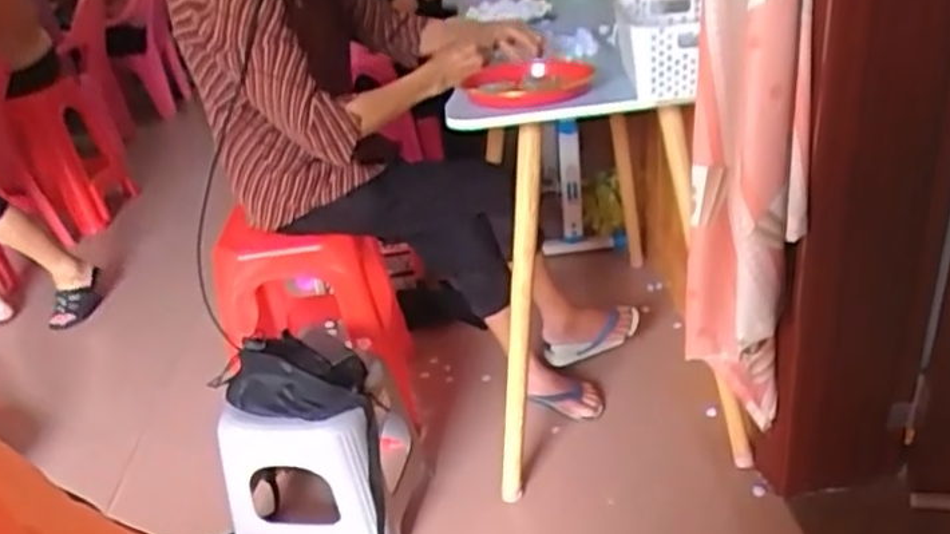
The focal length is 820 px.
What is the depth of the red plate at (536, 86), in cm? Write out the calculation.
Edge pixels: (461, 88), (593, 77)
True size ≈ 22.0 cm
Size in the image = sqrt((593 - 461)^2 + (88 - 77)^2) = 132 px
Distance from the camera = focal length * true size / size in the image = 820 * 22.0 / 132 = 136.7 cm
